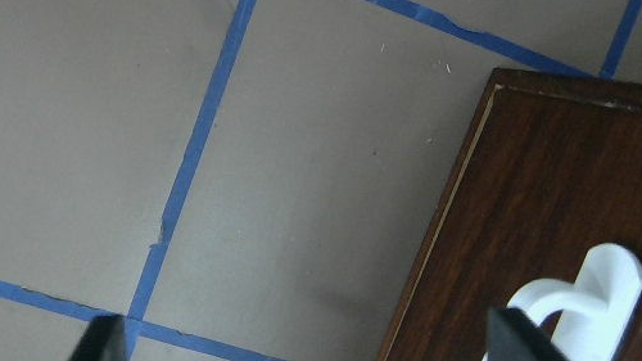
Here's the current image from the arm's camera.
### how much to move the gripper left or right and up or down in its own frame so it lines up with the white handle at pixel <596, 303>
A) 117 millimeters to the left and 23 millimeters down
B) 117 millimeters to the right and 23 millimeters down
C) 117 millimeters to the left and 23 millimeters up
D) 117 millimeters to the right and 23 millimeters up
B)

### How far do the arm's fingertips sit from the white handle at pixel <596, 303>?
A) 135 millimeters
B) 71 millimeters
A)

